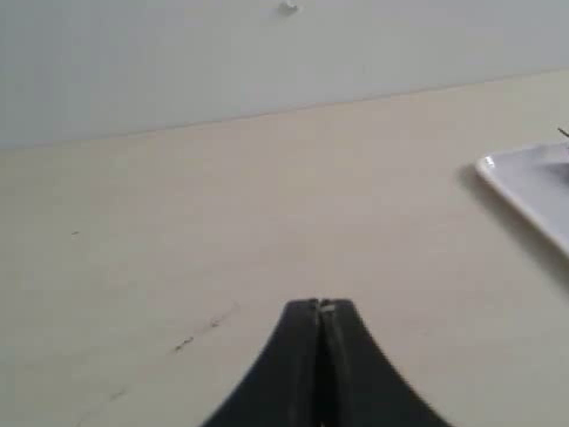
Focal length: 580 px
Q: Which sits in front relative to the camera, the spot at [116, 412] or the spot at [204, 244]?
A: the spot at [116, 412]
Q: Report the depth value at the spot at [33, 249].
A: 49.5 cm
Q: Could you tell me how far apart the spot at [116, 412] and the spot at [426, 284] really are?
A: 21.6 cm
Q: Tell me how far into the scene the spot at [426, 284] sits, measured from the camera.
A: 40.7 cm
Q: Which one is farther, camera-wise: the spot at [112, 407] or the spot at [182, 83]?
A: the spot at [182, 83]
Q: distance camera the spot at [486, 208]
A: 47.8 cm
